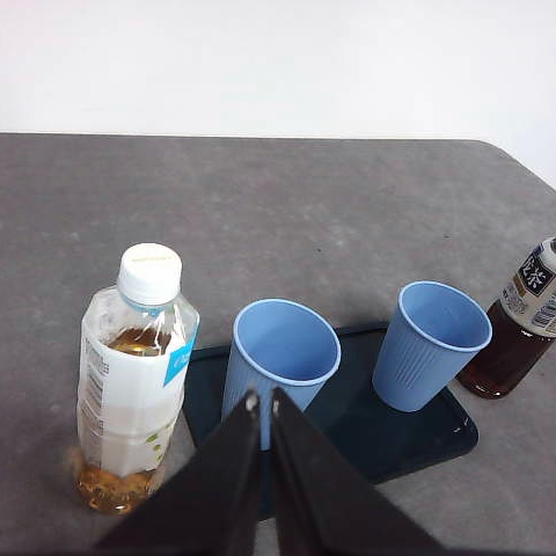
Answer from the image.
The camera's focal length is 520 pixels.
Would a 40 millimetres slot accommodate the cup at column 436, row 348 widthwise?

no

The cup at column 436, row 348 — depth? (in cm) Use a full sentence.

The estimated depth of the cup at column 436, row 348 from the camera is 44.0 centimetres.

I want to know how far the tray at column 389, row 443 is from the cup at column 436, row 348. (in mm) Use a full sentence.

The distance of the tray at column 389, row 443 from the cup at column 436, row 348 is about 105 millimetres.

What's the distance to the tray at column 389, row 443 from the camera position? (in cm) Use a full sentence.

The tray at column 389, row 443 has a depth from the camera of 48.1 centimetres.

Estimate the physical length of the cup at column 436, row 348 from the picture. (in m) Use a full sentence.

A ruler laid along the cup at column 436, row 348 would read about 0.124 metres.

